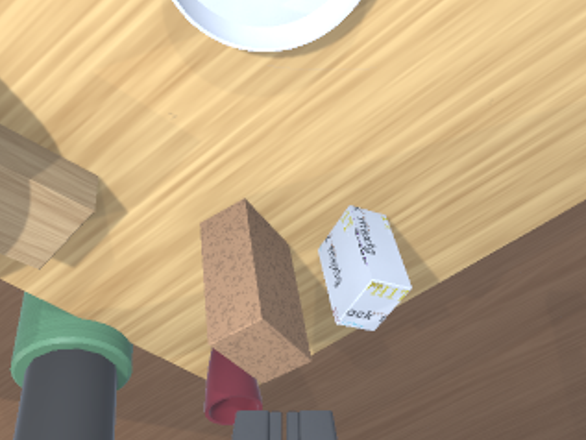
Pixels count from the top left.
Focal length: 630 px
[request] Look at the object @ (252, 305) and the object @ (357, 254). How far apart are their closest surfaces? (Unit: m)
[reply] 0.023
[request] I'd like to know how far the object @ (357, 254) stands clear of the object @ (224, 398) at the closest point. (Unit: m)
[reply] 0.109
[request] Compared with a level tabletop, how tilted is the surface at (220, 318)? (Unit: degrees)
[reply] 90
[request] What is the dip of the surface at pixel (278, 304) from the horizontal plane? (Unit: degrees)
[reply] 90
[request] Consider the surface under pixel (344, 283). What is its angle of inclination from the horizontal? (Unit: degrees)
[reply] 90
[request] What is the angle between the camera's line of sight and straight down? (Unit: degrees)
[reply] 45
